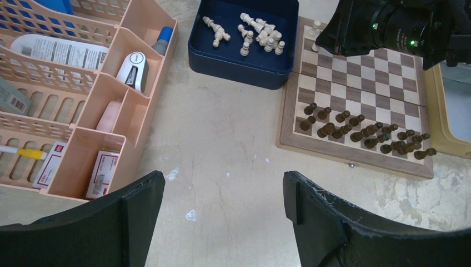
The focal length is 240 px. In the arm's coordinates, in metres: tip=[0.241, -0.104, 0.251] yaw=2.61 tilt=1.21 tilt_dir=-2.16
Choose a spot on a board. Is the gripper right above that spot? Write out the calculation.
Board: pixel (368, 84)
Where the gripper would land: (210, 208)
Error right in the picture ≈ 0.296 m
Error up in the picture ≈ 0.233 m
Picture right, in the arm's axes = (cos(yaw), sin(yaw)) = (cos(2.61), sin(2.61)) = (-0.862, 0.507)
Picture up, in the arm's axes = (-sin(yaw), cos(yaw)) = (-0.507, -0.862)
Move = error right × picture right + error up × picture up = 0.296 × (-0.862, 0.507) + 0.233 × (-0.507, -0.862) = (-0.373, -0.051) m
Target = tip + move = (0.241, -0.104) + (-0.373, -0.051) = (-0.132, -0.155) m
Length of the move = √((-0.373)² + (-0.051)²) = 0.376 m
Lined up (within 0.02 m)? 0.376 ≥ 0.02, so no
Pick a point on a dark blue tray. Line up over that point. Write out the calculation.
Dark blue tray: pixel (262, 69)
Where the gripper would land: (210, 208)
Error right in the picture ≈ 0.074 m
Error up in the picture ≈ 0.221 m
Picture right, in the arm's axes = (cos(yaw), sin(yaw)) = (cos(2.61), sin(2.61)) = (-0.862, 0.507)
Picture up, in the arm's axes = (-sin(yaw), cos(yaw)) = (-0.507, -0.862)
Move = error right × picture right + error up × picture up = 0.074 × (-0.862, 0.507) + 0.221 × (-0.507, -0.862) = (-0.176, -0.153) m
Target = tip + move = (0.241, -0.104) + (-0.176, -0.153) = (0.065, -0.257) m
Length of the move = √((-0.176)² + (-0.153)²) = 0.233 m
Lined up already (within 0.02 m)? 0.233 ≥ 0.02, so no
